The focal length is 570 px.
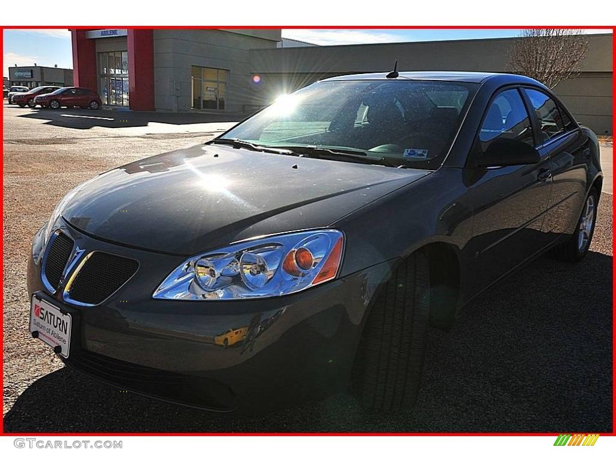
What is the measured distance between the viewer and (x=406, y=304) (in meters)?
2.34

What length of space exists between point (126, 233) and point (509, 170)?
2.07 meters

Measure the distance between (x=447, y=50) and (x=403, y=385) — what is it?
34.0m

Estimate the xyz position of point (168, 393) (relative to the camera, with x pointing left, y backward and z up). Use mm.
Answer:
(495, -2031, -579)

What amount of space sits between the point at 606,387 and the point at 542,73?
28.4 metres

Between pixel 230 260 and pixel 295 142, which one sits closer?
pixel 230 260

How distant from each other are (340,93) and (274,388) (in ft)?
7.27

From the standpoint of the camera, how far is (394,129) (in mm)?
3133

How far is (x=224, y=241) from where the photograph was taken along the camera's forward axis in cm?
210

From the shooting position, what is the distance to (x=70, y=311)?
6.99ft

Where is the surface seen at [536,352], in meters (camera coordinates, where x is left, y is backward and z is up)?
(-1.26, -3.15, -0.67)

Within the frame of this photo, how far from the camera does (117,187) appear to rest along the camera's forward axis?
108 inches

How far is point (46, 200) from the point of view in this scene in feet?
21.8

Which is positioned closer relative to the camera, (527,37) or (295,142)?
(295,142)

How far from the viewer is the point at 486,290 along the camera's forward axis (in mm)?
3160

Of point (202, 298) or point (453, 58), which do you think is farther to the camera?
point (453, 58)

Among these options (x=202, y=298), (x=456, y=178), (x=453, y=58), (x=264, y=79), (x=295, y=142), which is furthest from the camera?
(x=264, y=79)

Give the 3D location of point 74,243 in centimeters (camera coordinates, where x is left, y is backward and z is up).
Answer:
(95, -234, -5)

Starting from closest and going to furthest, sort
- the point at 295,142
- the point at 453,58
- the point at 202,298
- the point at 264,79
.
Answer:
the point at 202,298 < the point at 295,142 < the point at 453,58 < the point at 264,79

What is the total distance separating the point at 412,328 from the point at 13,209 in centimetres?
523

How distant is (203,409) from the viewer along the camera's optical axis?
2.03m

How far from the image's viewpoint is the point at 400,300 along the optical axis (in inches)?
91.4

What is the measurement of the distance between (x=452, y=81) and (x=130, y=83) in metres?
36.4
